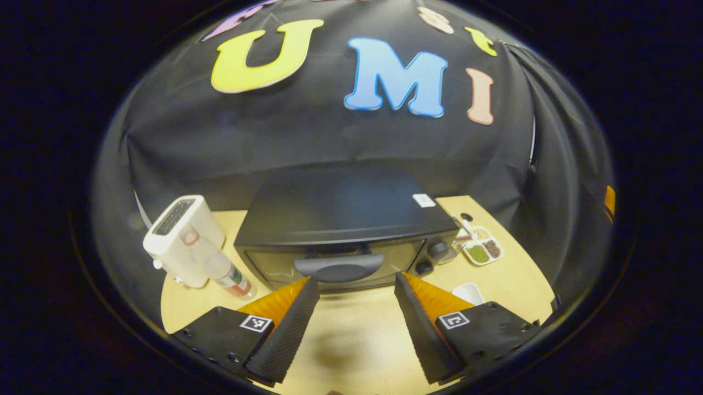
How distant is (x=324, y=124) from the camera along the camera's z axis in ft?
1.63

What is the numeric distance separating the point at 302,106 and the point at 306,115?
0.114ft

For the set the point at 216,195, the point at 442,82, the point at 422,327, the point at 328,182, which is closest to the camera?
the point at 422,327

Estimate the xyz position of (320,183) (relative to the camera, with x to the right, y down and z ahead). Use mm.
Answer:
(-59, -38, 318)

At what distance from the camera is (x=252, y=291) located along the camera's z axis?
10.47 inches

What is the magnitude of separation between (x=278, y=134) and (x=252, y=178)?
20.3cm

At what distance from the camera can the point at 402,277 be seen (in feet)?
0.43

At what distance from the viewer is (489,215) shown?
52.4 cm

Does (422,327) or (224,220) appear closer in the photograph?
(422,327)

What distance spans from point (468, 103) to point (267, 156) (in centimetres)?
80.2

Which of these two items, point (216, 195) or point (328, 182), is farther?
point (216, 195)

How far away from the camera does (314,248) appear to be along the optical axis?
0.648ft

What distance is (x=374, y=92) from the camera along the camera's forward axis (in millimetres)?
454

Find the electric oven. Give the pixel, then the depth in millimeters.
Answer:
[344, 230], 213 millimeters

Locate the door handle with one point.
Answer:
[339, 266]

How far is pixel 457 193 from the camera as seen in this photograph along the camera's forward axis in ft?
2.54

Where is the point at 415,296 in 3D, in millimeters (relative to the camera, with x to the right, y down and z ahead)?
(44, 75, 100)

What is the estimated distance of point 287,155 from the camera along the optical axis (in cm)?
52.7

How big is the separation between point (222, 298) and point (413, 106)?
0.82 meters
